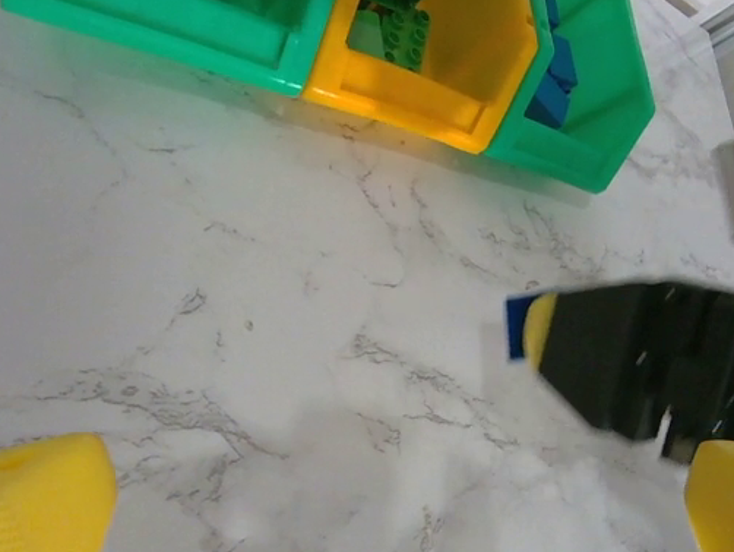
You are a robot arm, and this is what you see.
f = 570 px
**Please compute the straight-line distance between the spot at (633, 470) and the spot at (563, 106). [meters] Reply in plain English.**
In the real scene, the spot at (633, 470) and the spot at (563, 106) are separated by 0.260 m, point to point.

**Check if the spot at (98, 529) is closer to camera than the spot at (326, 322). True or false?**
True

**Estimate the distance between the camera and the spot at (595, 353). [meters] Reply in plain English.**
The distance between the lens and the spot at (595, 353) is 0.212 m.

